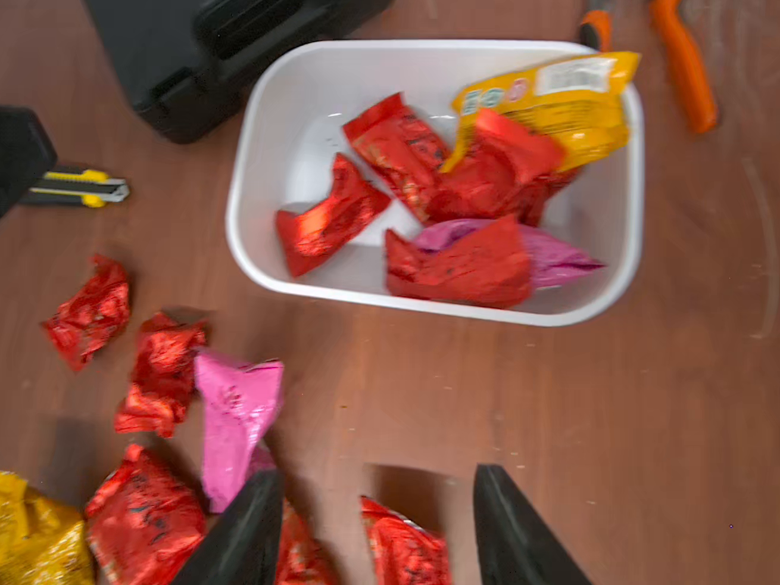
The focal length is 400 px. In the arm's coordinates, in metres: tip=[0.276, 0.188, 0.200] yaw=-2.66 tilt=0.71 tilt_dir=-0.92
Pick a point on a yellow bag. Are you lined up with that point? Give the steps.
Yellow bag: pixel (32, 562)
Going straight down, the gripper lands at: (423, 411)
Offset right in the picture ≈ -0.252 m
Offset up in the picture ≈ -0.089 m
Picture right, in the arm's axes = (cos(yaw), sin(yaw)) = (cos(-2.66), sin(-2.66)) = (-0.886, -0.463)
Picture up, in the arm's axes = (-sin(yaw), cos(yaw)) = (0.463, -0.886)
Move = offset right * picture right + offset up * picture up = -0.252 * (-0.886, -0.463) + (-0.089) * (0.463, -0.886) = (0.182, 0.196) m
Target = tip + move = (0.276, 0.188) + (0.182, 0.196) = (0.458, 0.384) m
Length of the move = sqrt(0.182^2 + 0.196^2) = 0.267 m
Lined up (within 0.02 m)? 0.267 >= 0.02, so no
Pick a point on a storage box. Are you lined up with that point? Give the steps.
Storage box: pixel (334, 78)
Going straight down, the gripper lands at: (423, 411)
Offset right in the picture ≈ -0.060 m
Offset up in the picture ≈ 0.221 m
Picture right, in the arm's axes = (cos(yaw), sin(yaw)) = (cos(-2.66), sin(-2.66)) = (-0.886, -0.463)
Picture up, in the arm's axes = (-sin(yaw), cos(yaw)) = (0.463, -0.886)
Move = offset right * picture right + offset up * picture up = -0.060 * (-0.886, -0.463) + 0.221 * (0.463, -0.886) = (0.155, -0.168) m
Target = tip + move = (0.276, 0.188) + (0.155, -0.168) = (0.431, 0.020) m
Length of the move = sqrt(0.155^2 + (-0.168)^2) = 0.229 m
Lined up (within 0.02 m)? 0.229 >= 0.02, so no
